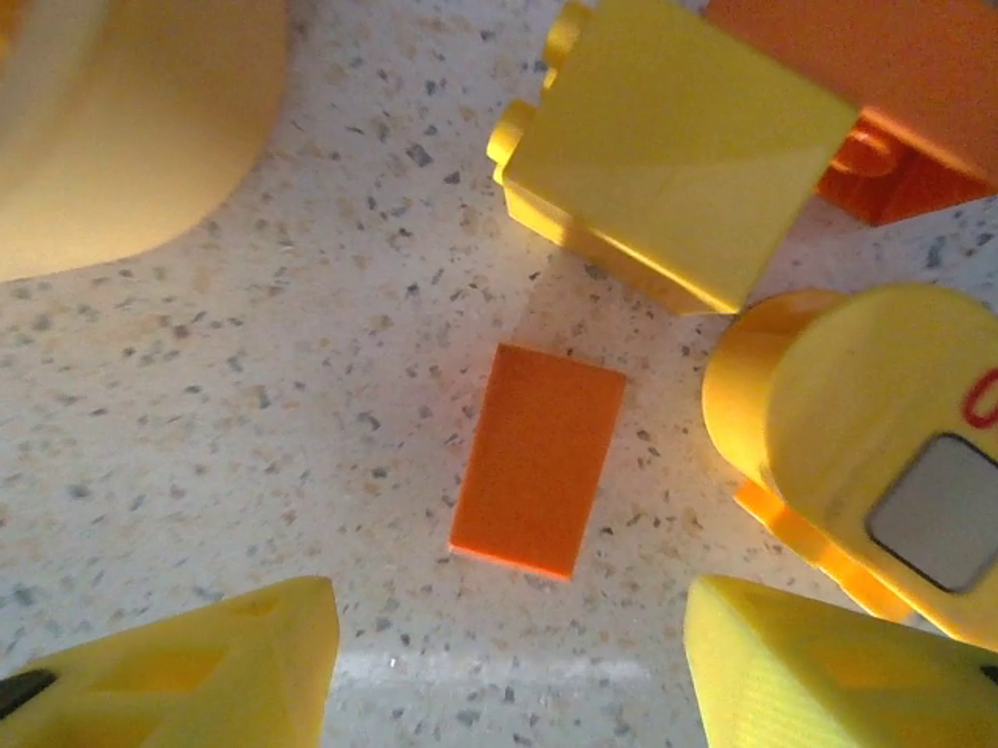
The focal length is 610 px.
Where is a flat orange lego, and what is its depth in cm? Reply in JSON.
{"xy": [538, 457], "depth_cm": 8.8}
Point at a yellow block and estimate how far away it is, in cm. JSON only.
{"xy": [679, 148], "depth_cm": 8.3}
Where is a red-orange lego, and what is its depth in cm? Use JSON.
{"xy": [874, 78], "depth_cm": 8.1}
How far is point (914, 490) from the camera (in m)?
0.09
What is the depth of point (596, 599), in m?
0.12
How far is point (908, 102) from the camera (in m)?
0.08
